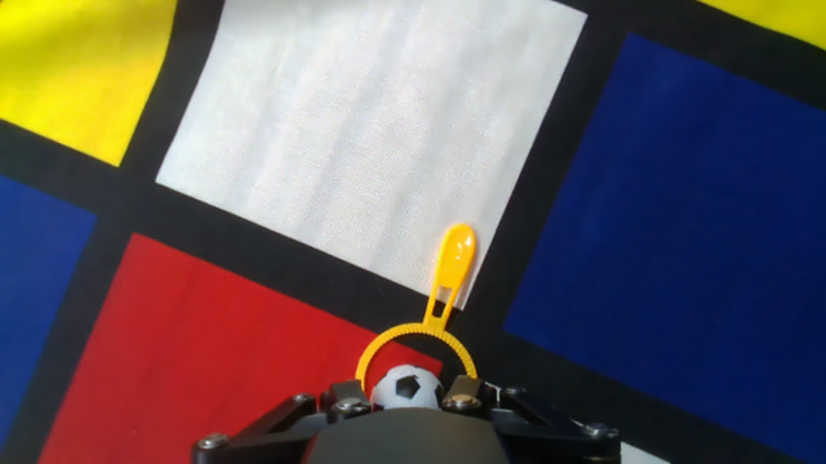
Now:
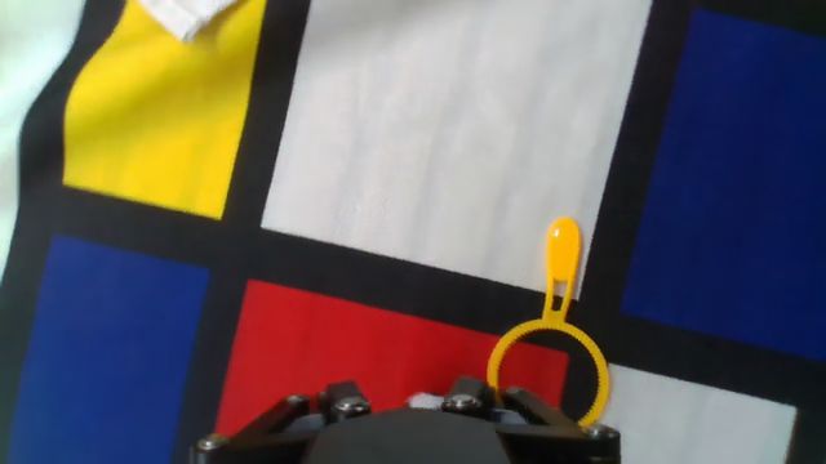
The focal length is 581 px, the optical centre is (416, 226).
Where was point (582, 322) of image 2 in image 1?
[461, 333]
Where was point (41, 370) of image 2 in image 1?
out of view
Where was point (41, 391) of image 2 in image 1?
out of view
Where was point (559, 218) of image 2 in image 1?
[457, 223]
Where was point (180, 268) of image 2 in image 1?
[68, 211]
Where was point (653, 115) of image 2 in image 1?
[569, 133]
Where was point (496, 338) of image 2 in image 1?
[372, 335]
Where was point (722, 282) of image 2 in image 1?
[614, 316]
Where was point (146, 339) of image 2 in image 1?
[23, 277]
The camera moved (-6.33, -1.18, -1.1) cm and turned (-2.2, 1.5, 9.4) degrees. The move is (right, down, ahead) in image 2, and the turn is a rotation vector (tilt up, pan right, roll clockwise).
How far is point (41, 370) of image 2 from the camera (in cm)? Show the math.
Match in image 1: out of view, so can't triangulate
Estimated depth ≈ 31.7 cm
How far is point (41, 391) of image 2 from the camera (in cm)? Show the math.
Match in image 1: out of view, so can't triangulate
Estimated depth ≈ 31.8 cm
